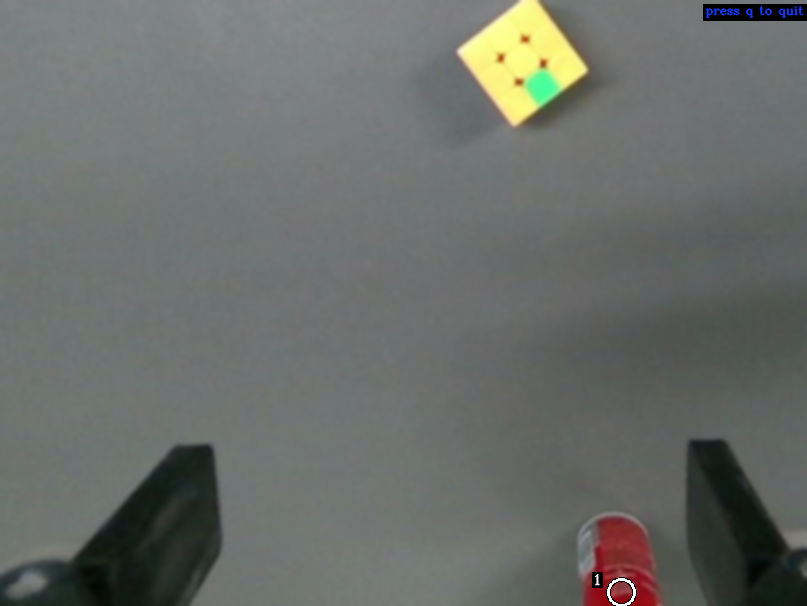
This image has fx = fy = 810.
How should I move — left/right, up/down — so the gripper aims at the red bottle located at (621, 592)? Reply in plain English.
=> In its own frame, the gripper should go toward the red bottle located at (621, 592) by 8.6 cm to the right and 25.4 cm down.
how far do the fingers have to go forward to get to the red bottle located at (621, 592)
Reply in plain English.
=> Moving straight along its axis, the tool tip reaches the level of the red bottle located at (621, 592) after 30.0 cm.
